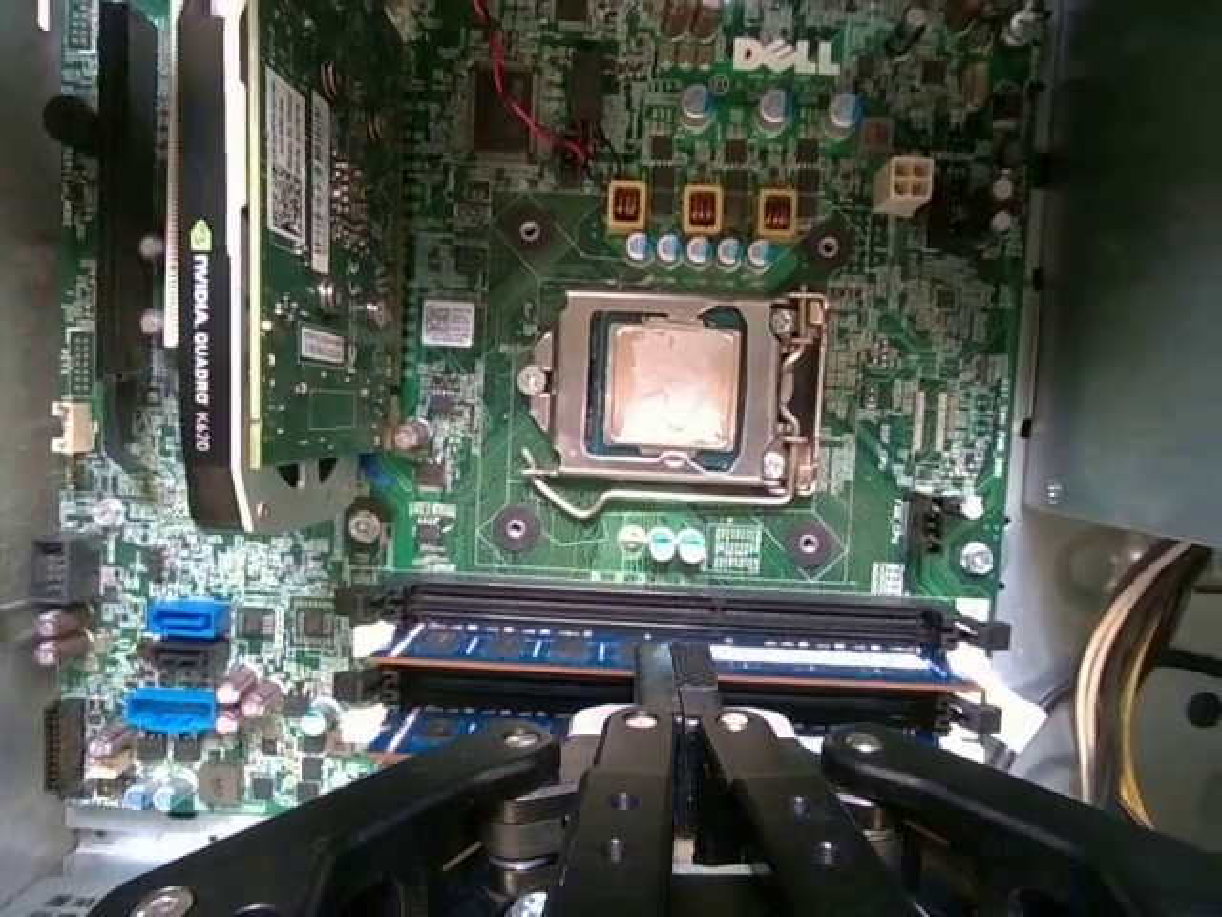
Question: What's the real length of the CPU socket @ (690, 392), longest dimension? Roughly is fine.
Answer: approx. 3 inches

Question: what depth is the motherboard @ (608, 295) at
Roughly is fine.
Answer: approx. 7 inches

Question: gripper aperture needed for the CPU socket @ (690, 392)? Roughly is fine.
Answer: approx. 2 inches

